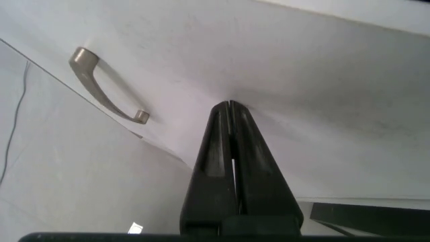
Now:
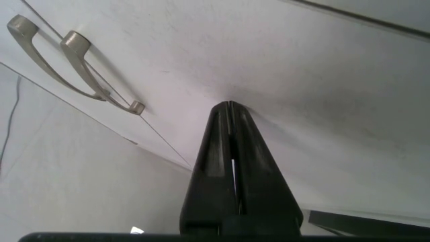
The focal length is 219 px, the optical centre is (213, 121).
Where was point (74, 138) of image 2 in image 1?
[80, 131]
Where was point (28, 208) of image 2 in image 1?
[33, 198]
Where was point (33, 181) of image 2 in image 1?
[38, 172]
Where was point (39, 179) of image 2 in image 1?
[44, 171]
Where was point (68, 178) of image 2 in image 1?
[73, 170]
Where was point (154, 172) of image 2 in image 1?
[158, 166]
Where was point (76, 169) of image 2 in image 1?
[80, 162]
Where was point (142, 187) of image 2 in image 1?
[146, 181]
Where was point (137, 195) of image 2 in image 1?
[140, 189]
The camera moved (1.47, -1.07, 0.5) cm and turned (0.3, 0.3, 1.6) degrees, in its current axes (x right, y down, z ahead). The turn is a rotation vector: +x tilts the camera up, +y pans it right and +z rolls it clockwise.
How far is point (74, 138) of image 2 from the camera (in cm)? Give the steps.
In image 1: (80, 131)
Lens distortion: small
With the camera's turn undone = (80, 131) rotated by (-0.3, -0.3, -1.6) degrees = (79, 136)
Parallax in x = 79 - 74 = 5 px, too small to triangulate
Depth by eye ≈ 100.1 cm
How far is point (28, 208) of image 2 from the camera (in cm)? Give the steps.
In image 1: (33, 198)
Lens distortion: small
With the camera's turn undone = (33, 198) rotated by (-0.3, -0.3, -1.6) degrees = (33, 205)
Parallax in x = 33 - 28 = 5 px, too small to triangulate
Depth by eye ≈ 95.0 cm
